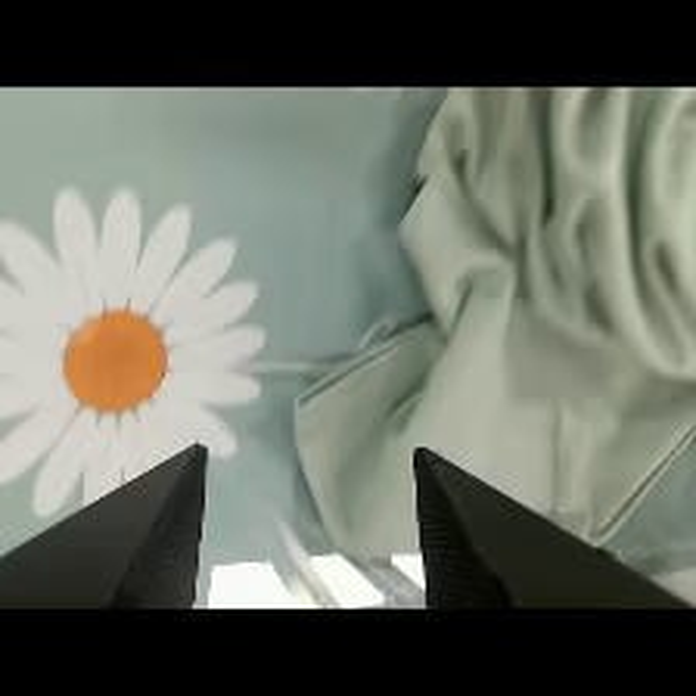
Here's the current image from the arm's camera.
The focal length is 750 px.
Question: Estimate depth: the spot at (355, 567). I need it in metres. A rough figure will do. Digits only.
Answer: 0.36

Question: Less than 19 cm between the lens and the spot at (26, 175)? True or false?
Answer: False.

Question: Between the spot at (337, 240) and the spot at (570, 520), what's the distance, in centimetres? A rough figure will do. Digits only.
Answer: 23

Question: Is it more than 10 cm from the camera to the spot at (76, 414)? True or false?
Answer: True.

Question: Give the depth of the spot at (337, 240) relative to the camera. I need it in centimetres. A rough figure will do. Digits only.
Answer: 31

